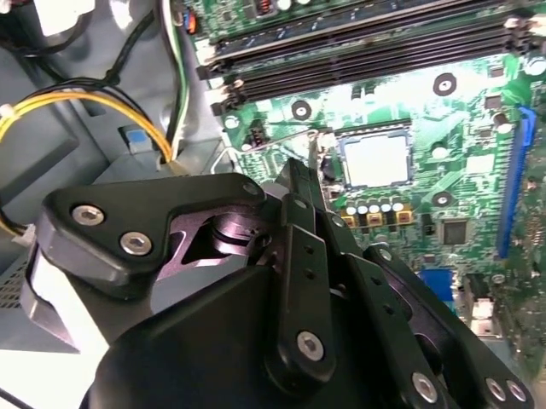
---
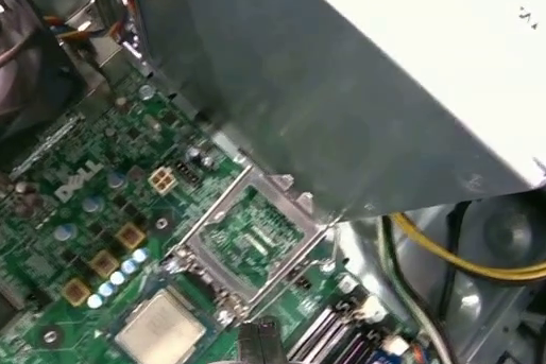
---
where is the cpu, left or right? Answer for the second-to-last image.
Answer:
right
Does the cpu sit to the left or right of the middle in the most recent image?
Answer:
left
